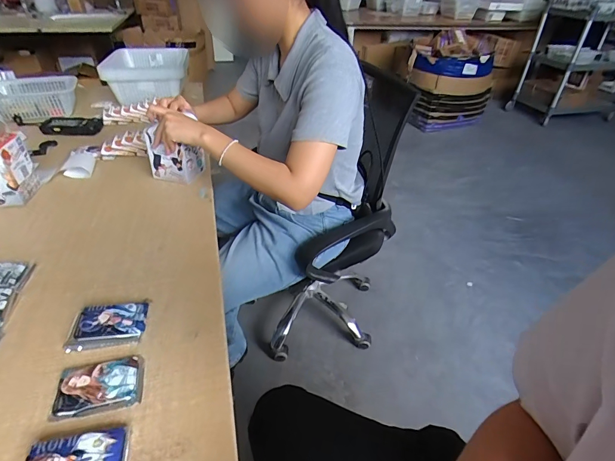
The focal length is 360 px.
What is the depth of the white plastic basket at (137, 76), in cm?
138.0
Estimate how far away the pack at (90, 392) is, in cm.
43.1
